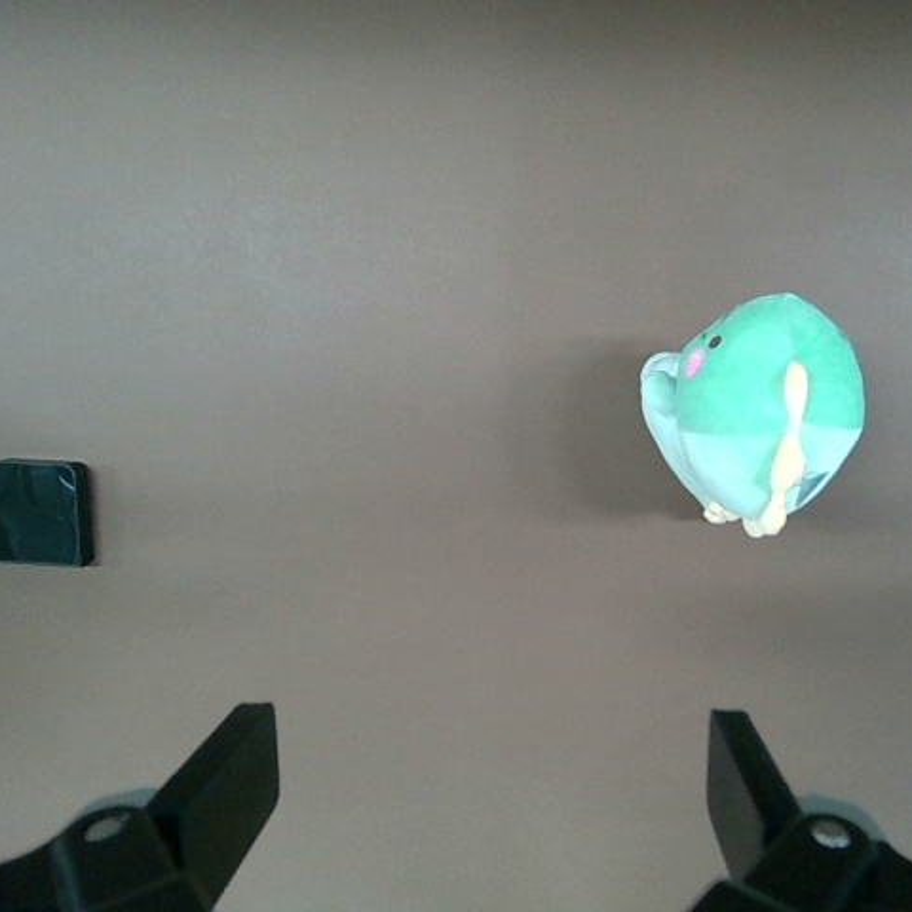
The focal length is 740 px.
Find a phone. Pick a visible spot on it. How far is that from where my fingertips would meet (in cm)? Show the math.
Where the fingertips would meet: pixel (499, 726), depth ≈ 16.4 cm
Phone: pixel (40, 515), depth ≈ 57.7 cm
Forward = object depth - fingertip depth = 57.7 - 16.4 = 41.3 cm
Right of the fingertips ≈ -39.1 cm
Down from the fingertips ≈ -1.5 cm
Total distance = sqrt(forward^2 + right^2 + down^2) = sqrt(41.3^2 + (-39.1)^2 + (-1.5)^2) = 56.9 cm
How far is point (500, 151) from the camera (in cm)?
53.6
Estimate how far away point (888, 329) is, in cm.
54.3
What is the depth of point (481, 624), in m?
0.589
